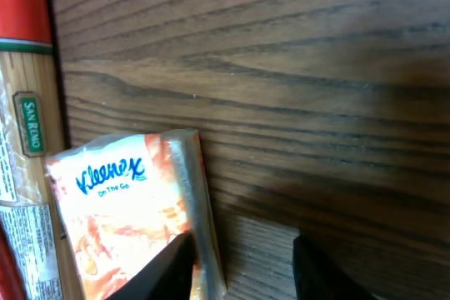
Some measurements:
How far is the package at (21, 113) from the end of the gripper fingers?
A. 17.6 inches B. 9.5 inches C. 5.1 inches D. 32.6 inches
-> C. 5.1 inches
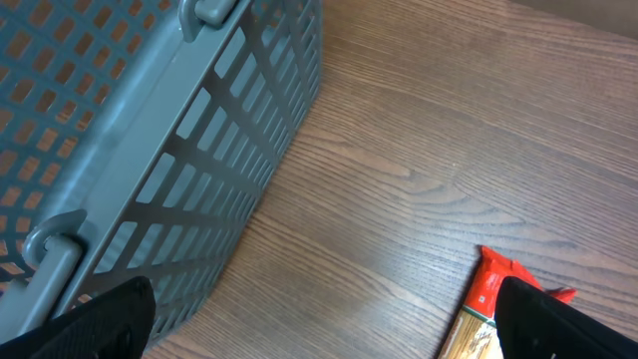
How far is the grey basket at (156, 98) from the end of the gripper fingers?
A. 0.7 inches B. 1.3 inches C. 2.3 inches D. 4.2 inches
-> D. 4.2 inches
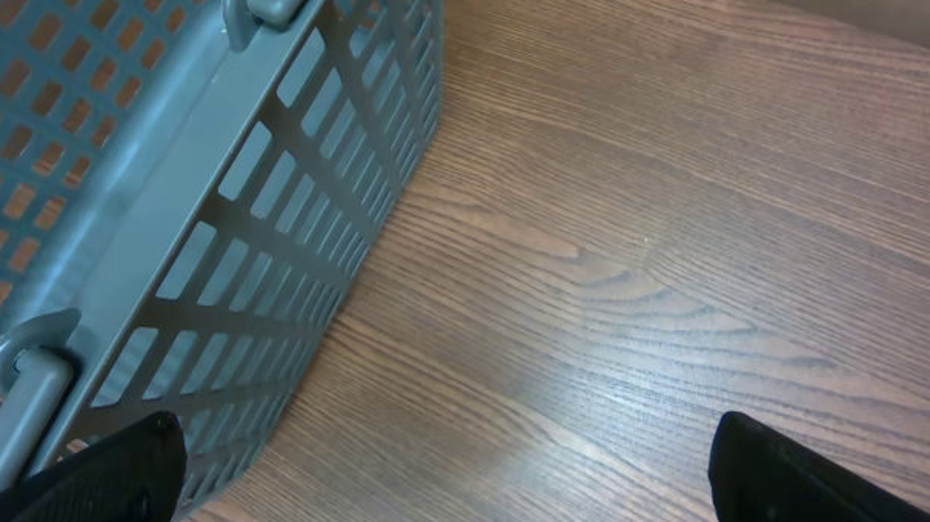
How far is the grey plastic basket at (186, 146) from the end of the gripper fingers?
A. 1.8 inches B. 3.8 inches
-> B. 3.8 inches
